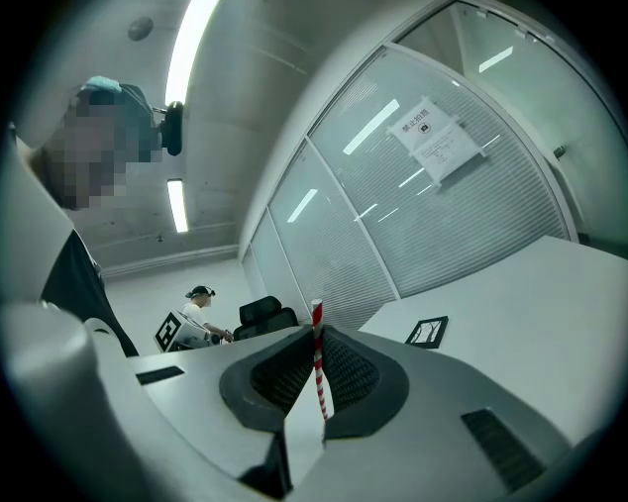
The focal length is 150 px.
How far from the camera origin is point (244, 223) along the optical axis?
117.37 inches

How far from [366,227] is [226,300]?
3491 mm

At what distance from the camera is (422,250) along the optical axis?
0.762m

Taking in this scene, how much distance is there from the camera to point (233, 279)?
3.451 meters

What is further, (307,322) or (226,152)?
(226,152)

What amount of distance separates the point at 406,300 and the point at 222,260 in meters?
4.020

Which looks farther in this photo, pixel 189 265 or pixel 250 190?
pixel 189 265

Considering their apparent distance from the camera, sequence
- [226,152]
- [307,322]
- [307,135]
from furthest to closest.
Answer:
[226,152] > [307,322] > [307,135]

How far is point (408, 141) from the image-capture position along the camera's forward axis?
67.6 cm

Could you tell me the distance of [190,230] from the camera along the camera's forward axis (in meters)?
2.803

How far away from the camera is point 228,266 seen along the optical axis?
3.543 m

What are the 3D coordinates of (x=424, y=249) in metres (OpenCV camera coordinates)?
(0.643, -0.012, 0.753)

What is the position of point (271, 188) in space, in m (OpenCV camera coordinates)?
(-0.568, -0.839, 1.892)

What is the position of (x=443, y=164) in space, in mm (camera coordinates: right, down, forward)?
(685, -461, 577)

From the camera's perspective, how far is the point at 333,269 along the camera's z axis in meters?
1.331

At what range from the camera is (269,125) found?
1751 mm

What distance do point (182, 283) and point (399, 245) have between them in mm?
4161

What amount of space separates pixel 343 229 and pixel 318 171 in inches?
23.25

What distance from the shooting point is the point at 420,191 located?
713mm

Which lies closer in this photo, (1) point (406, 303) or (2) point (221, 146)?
(1) point (406, 303)

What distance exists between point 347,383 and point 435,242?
36.35 inches

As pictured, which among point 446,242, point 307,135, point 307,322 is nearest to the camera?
point 446,242

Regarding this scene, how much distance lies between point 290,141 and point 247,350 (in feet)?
6.268
